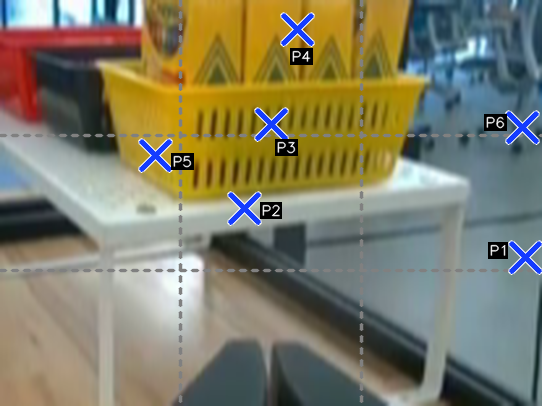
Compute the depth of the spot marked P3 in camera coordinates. 16.5 inches
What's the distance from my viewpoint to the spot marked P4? 16.6 inches
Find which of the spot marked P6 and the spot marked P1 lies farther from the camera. the spot marked P6
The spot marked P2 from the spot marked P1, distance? 127.7 inches
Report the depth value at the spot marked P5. 17.0 inches
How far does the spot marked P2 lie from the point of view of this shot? 16.3 inches
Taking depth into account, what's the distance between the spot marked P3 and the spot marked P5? 2.4 inches
